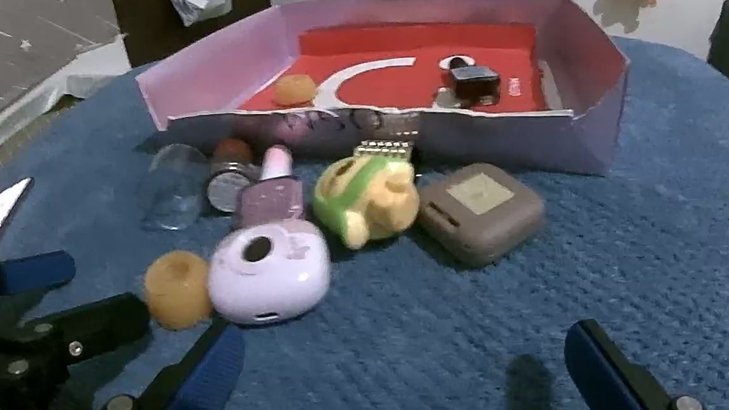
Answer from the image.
In standard image pixel coordinates, would the check x(the dark bottle at 472,82) > x(the purple nail-polish bottle at 267,198) pass? yes
From the camera's view, the space between the dark bottle at 472,82 and the purple nail-polish bottle at 267,198 lies on which side of the dark bottle at 472,82, left or right? left
If the items were listed from top to bottom as they appear in the image, would the purple nail-polish bottle at 267,198 come before the dark bottle at 472,82? no
